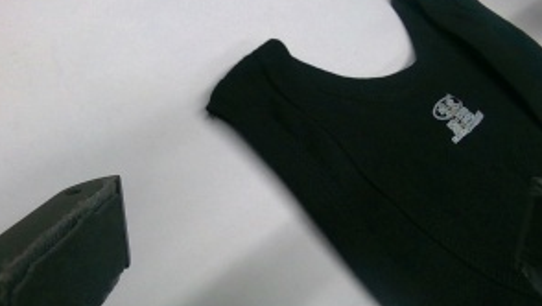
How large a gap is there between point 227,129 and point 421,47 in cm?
13.5

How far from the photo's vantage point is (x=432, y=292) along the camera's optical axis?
155 mm

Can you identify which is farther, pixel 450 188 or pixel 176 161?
pixel 450 188

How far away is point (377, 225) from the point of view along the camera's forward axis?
0.17 metres

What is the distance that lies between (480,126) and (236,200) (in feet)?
0.47

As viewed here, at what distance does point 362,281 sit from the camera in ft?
0.50

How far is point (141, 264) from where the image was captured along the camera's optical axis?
14.0 cm

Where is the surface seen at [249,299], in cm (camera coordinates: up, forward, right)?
(-5.2, 14.1, -0.7)

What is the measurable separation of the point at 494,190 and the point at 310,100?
0.10 metres

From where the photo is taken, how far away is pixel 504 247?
175mm

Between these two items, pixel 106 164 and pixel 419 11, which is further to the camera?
pixel 419 11

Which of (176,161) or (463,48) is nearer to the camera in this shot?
(176,161)

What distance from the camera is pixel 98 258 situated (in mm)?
79

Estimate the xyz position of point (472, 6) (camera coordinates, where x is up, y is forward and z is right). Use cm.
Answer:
(9.9, 26.7, 13.7)

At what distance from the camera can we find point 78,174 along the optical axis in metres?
0.15

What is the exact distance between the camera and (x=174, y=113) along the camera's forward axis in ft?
0.58

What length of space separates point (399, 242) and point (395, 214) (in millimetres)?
13

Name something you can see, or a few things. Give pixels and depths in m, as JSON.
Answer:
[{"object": "little white tag", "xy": [458, 115], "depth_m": 0.214}]
